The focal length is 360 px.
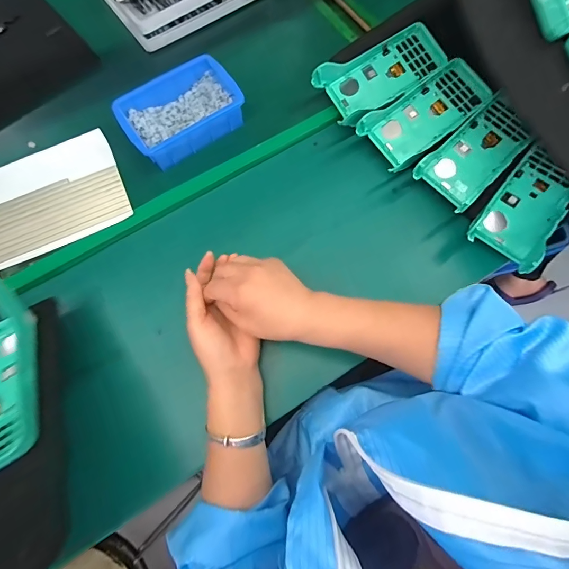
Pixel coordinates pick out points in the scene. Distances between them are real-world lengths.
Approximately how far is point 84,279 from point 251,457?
0.881 feet

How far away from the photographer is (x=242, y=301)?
36.2 centimetres

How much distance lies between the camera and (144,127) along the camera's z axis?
45.7 centimetres

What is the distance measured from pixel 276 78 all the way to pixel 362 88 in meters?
0.232

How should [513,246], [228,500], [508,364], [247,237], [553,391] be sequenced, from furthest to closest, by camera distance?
[247,237], [513,246], [228,500], [508,364], [553,391]

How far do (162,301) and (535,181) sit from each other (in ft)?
1.610

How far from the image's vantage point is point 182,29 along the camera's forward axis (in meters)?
0.525

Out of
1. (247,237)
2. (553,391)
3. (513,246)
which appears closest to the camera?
(553,391)

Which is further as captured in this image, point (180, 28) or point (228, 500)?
point (180, 28)

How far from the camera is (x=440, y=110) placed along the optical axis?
45.8 centimetres

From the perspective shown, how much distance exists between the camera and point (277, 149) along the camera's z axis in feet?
1.663

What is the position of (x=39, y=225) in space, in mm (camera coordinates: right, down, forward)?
(-309, -79, 463)

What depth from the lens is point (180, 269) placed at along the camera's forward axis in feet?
1.591

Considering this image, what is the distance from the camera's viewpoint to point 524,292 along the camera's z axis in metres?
0.997

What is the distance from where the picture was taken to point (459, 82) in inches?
17.86

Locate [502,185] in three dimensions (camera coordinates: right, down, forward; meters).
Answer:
(0.276, -0.128, 0.443)

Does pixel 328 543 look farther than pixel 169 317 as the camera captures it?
No

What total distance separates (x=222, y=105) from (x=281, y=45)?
0.817ft

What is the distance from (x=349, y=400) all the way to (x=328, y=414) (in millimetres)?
28

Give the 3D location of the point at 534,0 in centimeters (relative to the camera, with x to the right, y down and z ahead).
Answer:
(27.5, -31.3, 36.1)

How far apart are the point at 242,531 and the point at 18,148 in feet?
1.767

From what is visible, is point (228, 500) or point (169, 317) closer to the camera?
point (228, 500)

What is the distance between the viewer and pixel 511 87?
35.0cm
